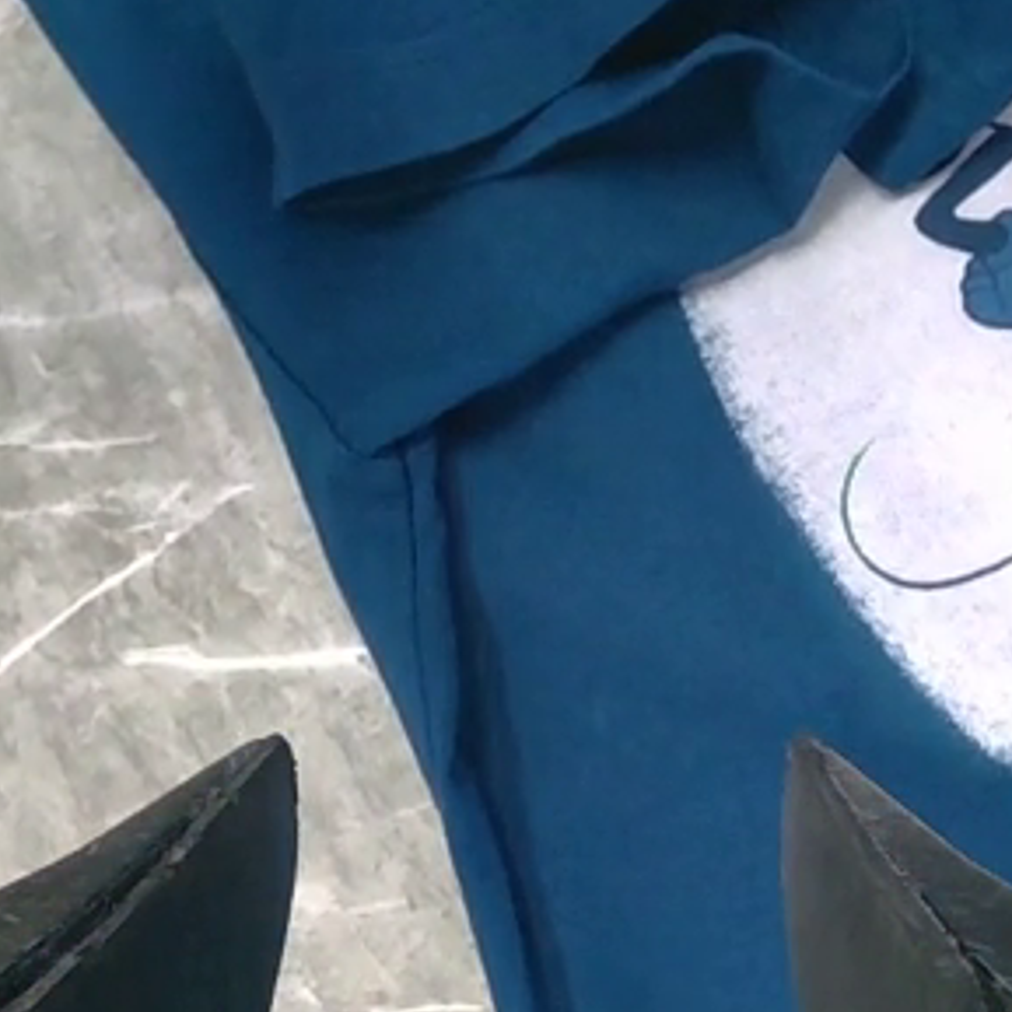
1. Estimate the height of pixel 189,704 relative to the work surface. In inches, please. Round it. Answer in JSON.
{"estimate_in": 0}
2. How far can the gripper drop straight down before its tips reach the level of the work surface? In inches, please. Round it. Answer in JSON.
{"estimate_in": 5}
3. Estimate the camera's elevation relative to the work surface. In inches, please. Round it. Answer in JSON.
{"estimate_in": 10}
